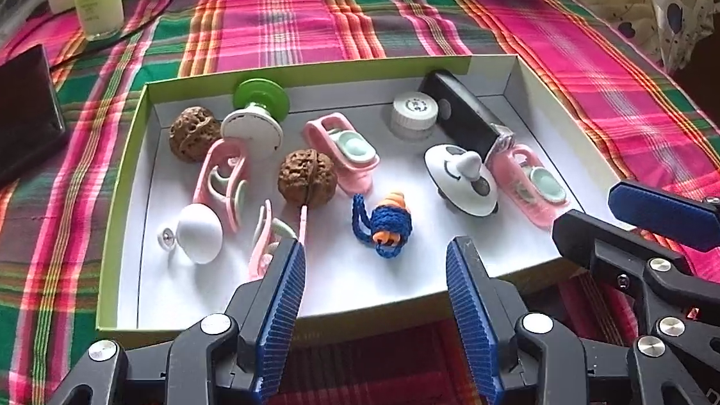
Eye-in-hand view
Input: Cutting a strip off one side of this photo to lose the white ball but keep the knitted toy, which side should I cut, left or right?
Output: Left
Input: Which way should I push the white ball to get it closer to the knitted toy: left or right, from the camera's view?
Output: Right
